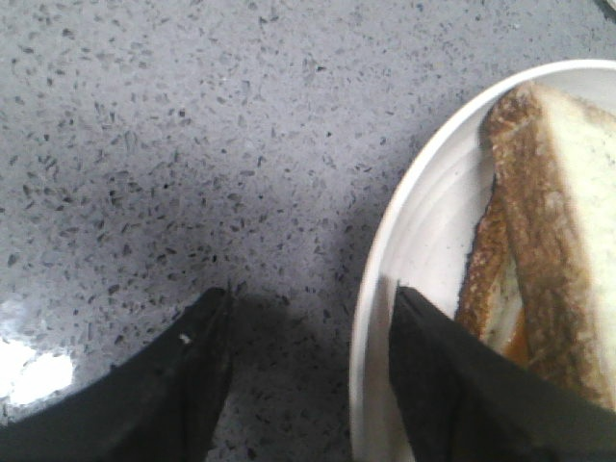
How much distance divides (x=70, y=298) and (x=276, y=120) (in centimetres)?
7.3

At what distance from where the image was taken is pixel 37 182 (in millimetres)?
119

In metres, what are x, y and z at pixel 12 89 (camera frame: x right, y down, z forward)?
(-0.075, -0.030, 0.121)

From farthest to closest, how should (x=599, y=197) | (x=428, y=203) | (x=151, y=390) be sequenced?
(x=428, y=203) > (x=599, y=197) > (x=151, y=390)

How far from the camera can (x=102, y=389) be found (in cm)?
7.3

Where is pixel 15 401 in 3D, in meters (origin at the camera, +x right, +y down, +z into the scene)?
(-0.068, 0.044, 0.110)

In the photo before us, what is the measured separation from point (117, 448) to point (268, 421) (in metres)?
0.073

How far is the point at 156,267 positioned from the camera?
4.89 inches

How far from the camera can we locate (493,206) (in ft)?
0.492

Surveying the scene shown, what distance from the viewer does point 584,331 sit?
10.4 cm

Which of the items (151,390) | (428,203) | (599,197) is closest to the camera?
(151,390)

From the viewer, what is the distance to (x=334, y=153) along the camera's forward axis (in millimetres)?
146

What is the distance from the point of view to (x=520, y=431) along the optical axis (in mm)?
63

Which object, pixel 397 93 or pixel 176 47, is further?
pixel 397 93

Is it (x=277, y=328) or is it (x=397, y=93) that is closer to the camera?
(x=277, y=328)

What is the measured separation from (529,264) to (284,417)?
76 millimetres

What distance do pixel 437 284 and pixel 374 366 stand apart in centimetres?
3.7

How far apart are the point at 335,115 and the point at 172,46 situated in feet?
0.170

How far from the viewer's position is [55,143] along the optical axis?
122mm

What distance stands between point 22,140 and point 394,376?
4.28 inches

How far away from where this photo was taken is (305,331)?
0.134 meters

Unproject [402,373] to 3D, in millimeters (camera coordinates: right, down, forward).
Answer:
(21, 37, 107)

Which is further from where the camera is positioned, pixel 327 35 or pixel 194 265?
pixel 327 35
